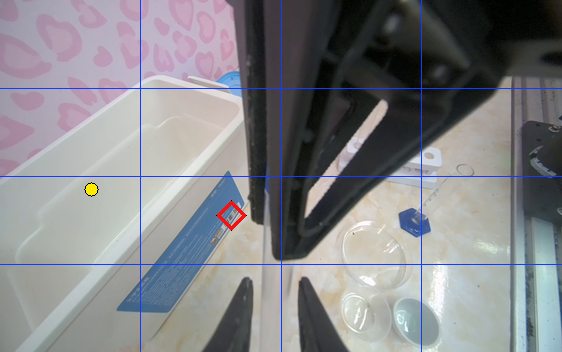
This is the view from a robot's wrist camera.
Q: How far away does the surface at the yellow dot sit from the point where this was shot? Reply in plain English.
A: The distance between the camera and the surface at the yellow dot comes out to 31.8 centimetres.
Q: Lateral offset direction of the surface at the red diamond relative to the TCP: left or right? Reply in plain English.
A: Horizontally, the surface at the red diamond is offset from the gripper to the left.
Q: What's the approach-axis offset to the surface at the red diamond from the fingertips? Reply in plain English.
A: The gripper's remaining advance to be level with the surface at the red diamond is 20.3 centimetres.
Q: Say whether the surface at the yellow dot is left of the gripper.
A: yes
